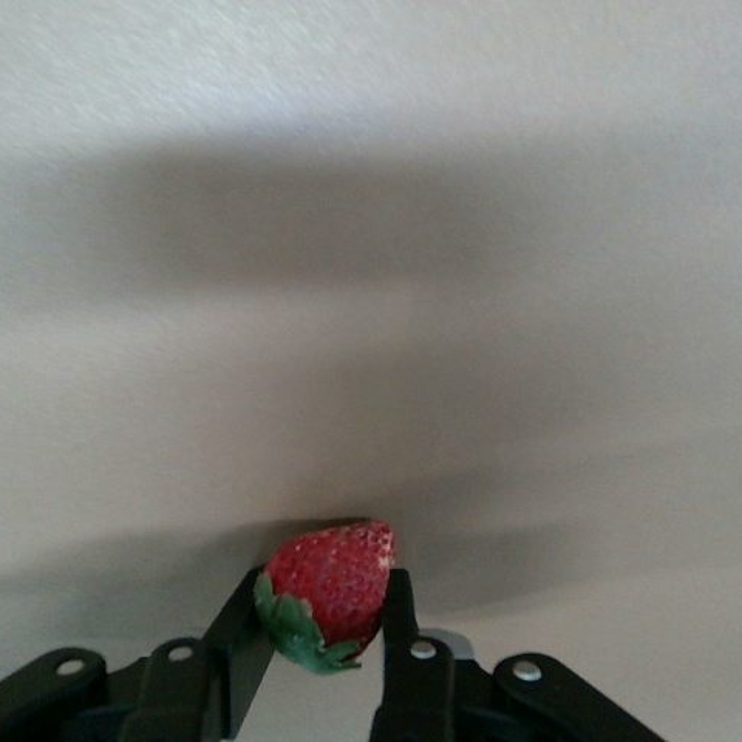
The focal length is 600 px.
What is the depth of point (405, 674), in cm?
10.8
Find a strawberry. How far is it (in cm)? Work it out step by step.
Pixel: (319, 594)
Edges: (303, 666), (335, 528)
Size in the image = sqrt((335 - 303)^2 + (666 - 528)^2) = 142 px
Physical size: about 3.1 cm
Distance = focal length * physical size / size in the image = 600 * 3.1 / 142 = 13.1 cm
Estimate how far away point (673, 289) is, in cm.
13.1
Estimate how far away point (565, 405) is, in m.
0.14
